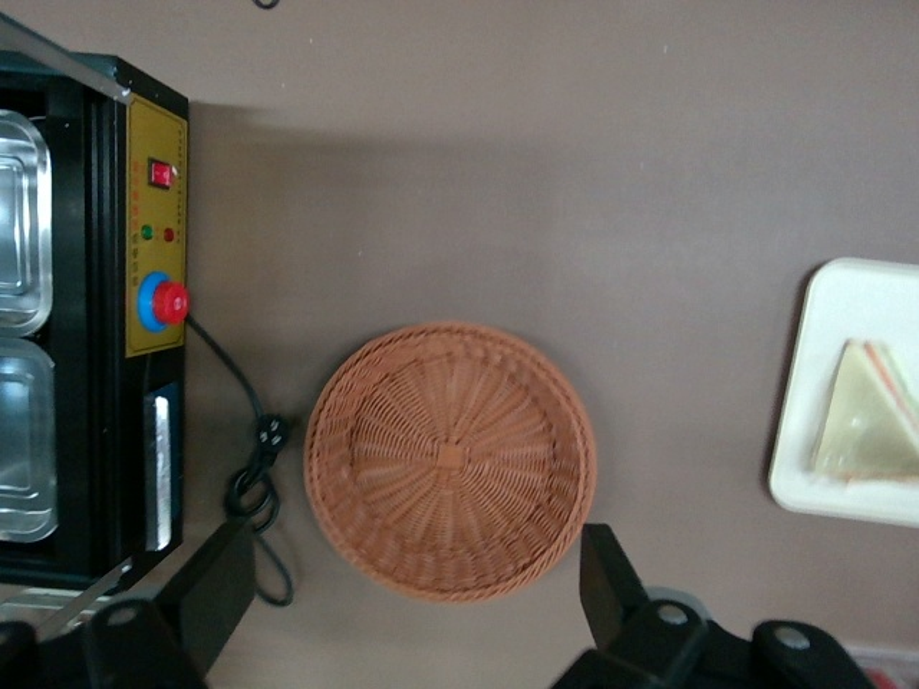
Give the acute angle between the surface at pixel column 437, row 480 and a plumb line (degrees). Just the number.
88

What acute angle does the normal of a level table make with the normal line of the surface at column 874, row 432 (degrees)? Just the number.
0

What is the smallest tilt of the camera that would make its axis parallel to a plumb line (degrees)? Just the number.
8

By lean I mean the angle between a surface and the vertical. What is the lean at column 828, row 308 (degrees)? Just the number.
89

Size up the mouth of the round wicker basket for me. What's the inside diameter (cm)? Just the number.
28

